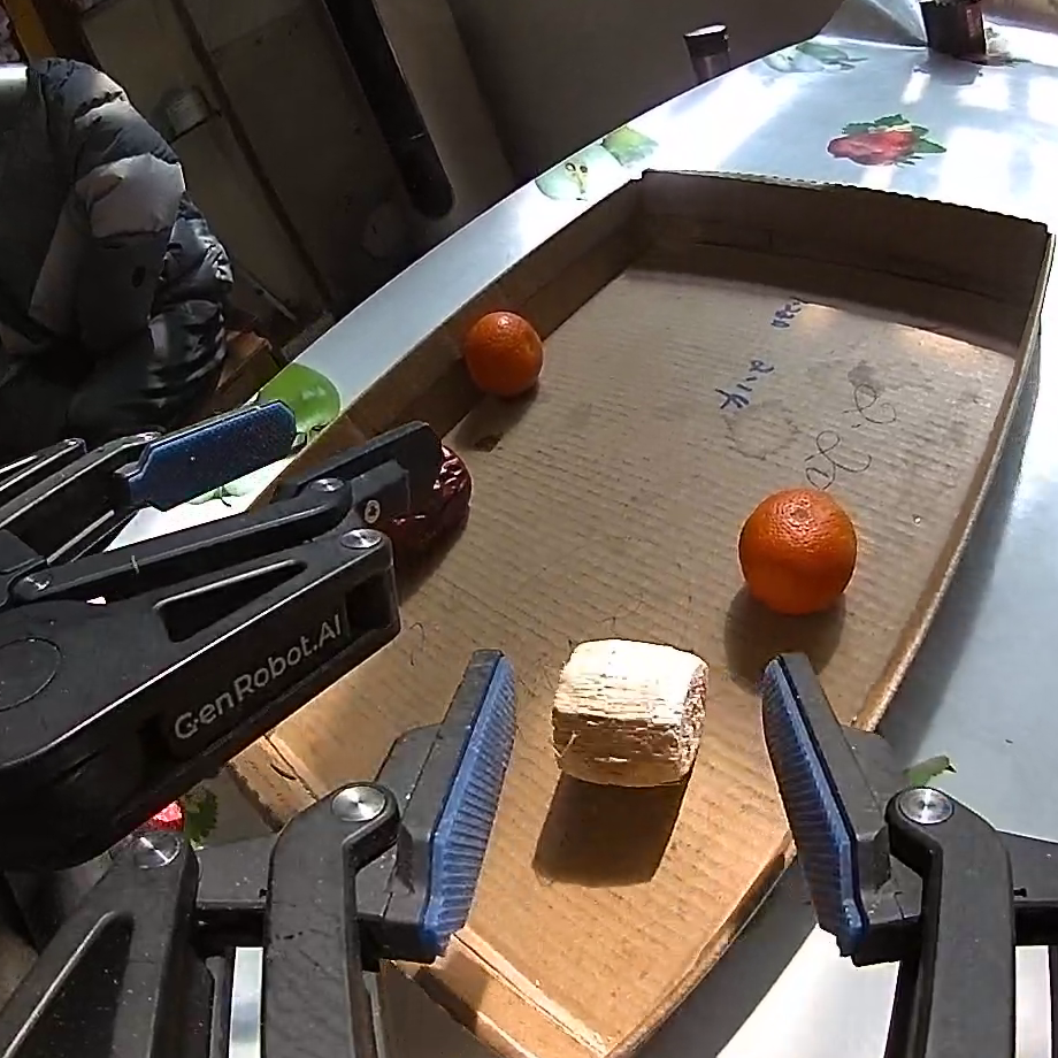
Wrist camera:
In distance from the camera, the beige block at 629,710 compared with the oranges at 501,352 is closer.
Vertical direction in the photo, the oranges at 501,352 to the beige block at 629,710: down.
